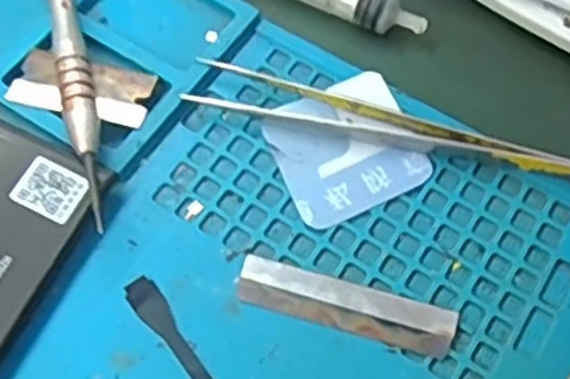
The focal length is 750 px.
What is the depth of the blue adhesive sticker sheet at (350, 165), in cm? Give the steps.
Edge pixels: (276, 165), (399, 107)
Physical size ≈ 3.9 cm
Size in the image = sqrt((399 - 276)^2 + (165 - 107)^2) = 136 px
Depth = focal length * physical size / size in the image = 750 * 3.9 / 136 = 21.5 cm
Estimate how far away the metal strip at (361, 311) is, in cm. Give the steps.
Edge pixels: (238, 276), (454, 338)
Physical size ≈ 5.8 cm
Size in the image = sqrt((454 - 238)^2 + (338 - 276)^2) = 225 px
Depth = focal length * physical size / size in the image = 750 * 5.8 / 225 = 19.3 cm
